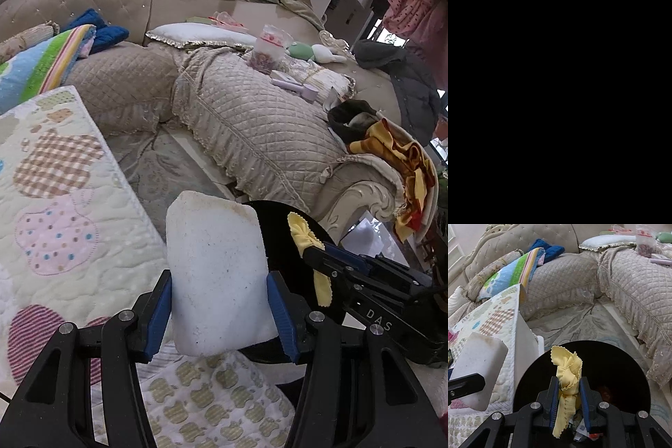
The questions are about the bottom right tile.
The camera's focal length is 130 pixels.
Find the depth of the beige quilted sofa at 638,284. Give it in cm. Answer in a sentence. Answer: In this image, the depth of the beige quilted sofa at 638,284 is roughly 51.7 centimetres.
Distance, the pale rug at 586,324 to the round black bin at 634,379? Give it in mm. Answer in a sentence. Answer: Going straight from the pale rug at 586,324 to the round black bin at 634,379 covers 783 millimetres.
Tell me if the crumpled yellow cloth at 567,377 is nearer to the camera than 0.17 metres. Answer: Yes
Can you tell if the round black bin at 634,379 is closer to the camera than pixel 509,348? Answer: Yes
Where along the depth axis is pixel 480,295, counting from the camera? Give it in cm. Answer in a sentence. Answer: Pixel 480,295 lies at roughly 92.0 centimetres from the camera.
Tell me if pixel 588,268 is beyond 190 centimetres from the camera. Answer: No
